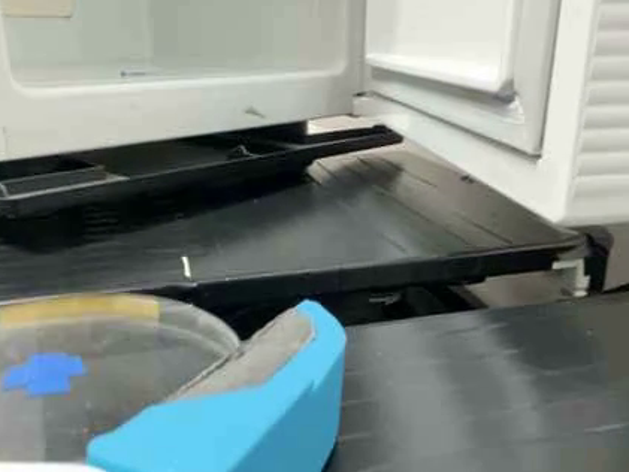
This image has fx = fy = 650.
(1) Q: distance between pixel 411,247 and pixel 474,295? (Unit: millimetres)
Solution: 39 millimetres
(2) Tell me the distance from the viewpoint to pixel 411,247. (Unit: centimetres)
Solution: 32.5 centimetres
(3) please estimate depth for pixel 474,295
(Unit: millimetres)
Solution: 327 millimetres
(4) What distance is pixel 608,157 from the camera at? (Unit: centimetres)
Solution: 24.9 centimetres
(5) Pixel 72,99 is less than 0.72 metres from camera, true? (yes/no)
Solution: yes
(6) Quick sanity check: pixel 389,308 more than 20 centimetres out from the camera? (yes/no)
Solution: yes
